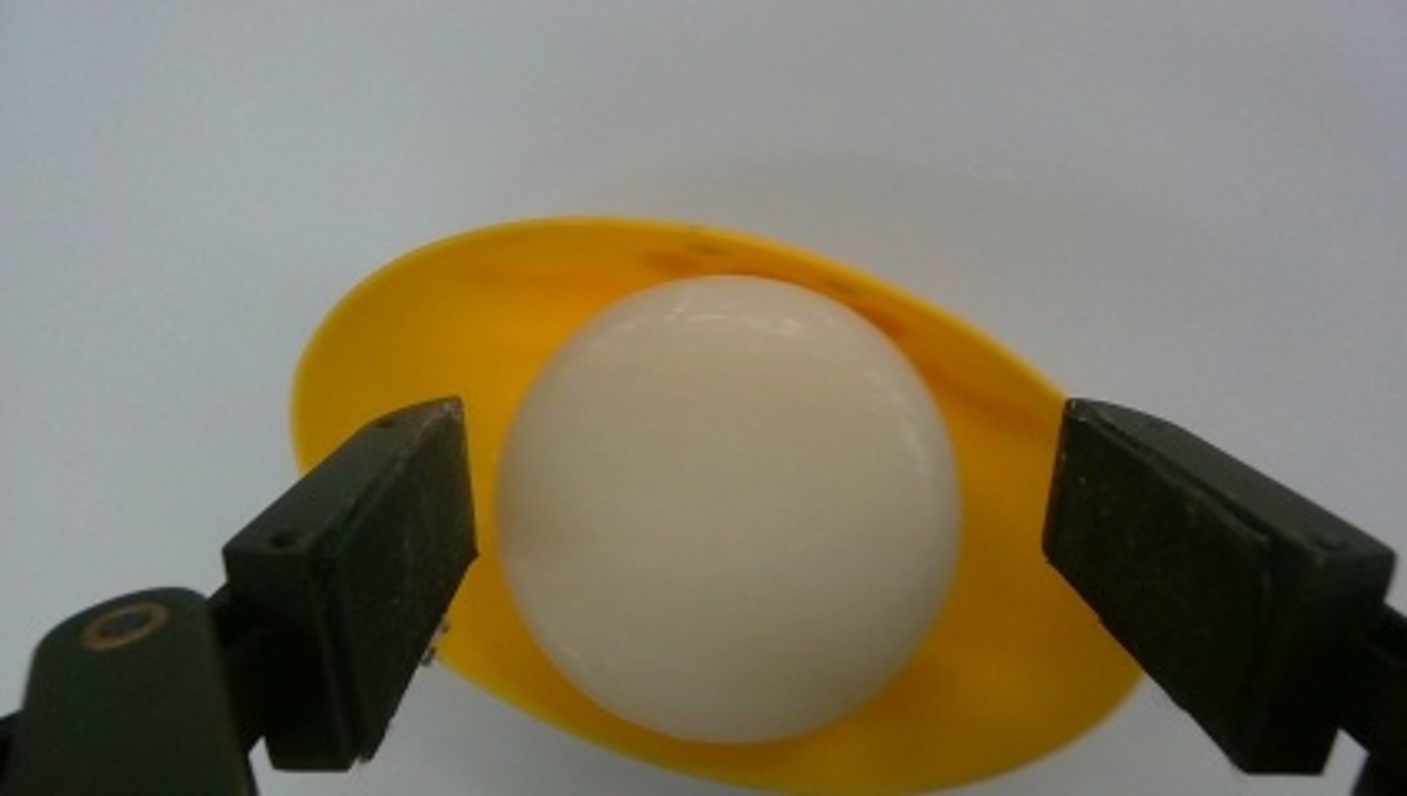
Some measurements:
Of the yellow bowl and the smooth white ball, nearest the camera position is the smooth white ball.
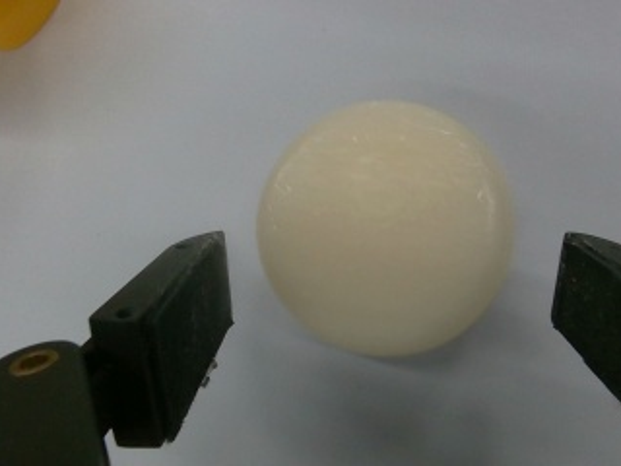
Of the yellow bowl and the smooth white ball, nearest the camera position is the smooth white ball.
